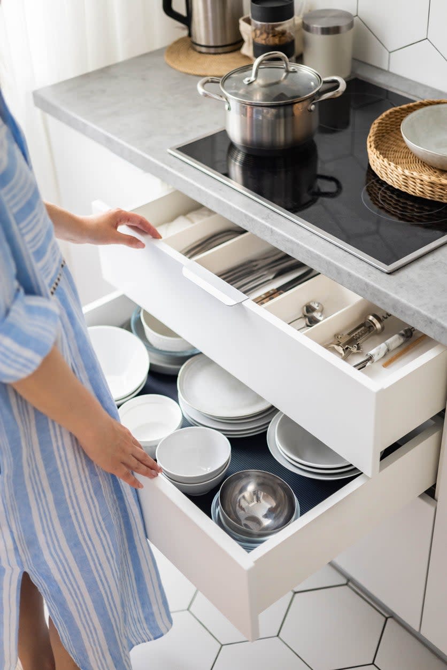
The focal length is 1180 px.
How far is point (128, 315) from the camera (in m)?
2.811
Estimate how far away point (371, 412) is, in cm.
204.1
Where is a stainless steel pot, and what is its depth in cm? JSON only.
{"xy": [270, 102], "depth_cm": 240.5}
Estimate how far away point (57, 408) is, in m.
1.973
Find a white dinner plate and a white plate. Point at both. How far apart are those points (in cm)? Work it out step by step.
White dinner plate: pixel (294, 467), depth ≈ 236.4 cm
White plate: pixel (216, 390), depth ≈ 254.7 cm
Difference in the image plane ≈ 21.3 cm
Depth difference = 254.7 - 236.4 = 18.3 cm
Straight-line distance = √(difference in the image plane² + depth difference²) = √(21.3² + 18.3²) = 28.1 cm
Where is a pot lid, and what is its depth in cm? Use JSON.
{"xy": [271, 81], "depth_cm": 247.6}
